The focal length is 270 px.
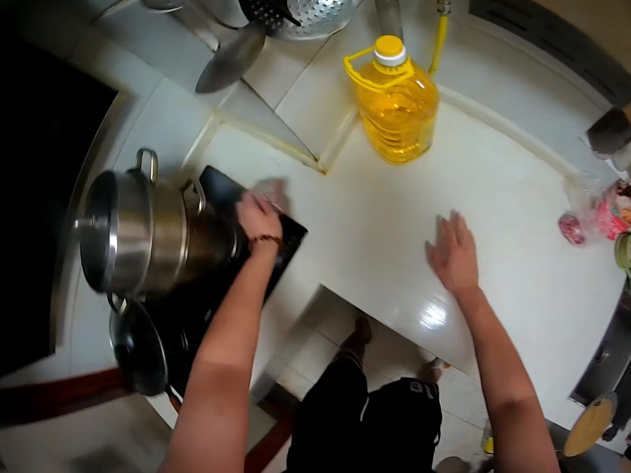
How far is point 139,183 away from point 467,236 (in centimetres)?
65.6

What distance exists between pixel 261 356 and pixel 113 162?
683mm

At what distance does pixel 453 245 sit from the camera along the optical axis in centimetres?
48.4

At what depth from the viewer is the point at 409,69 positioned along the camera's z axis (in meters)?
0.331

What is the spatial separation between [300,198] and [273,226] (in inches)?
8.19

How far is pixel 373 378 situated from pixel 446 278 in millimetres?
1185

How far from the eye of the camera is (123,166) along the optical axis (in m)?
0.588

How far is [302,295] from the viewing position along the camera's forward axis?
26.12 inches

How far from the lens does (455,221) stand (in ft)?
1.703

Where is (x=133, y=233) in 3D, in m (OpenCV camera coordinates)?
(-0.300, -0.006, 0.367)

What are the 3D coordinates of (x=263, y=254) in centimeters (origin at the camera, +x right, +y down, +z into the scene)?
(-9.4, 3.3, 47.3)

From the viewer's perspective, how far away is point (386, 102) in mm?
552

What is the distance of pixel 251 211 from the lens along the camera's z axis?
1.671 ft

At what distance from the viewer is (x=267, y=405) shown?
1.321 meters

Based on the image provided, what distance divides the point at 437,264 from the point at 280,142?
519 millimetres

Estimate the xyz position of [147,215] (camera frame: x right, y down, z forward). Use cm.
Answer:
(-29.0, -3.6, 39.4)

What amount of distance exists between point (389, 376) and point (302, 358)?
50.3 cm

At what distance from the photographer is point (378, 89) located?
0.341m
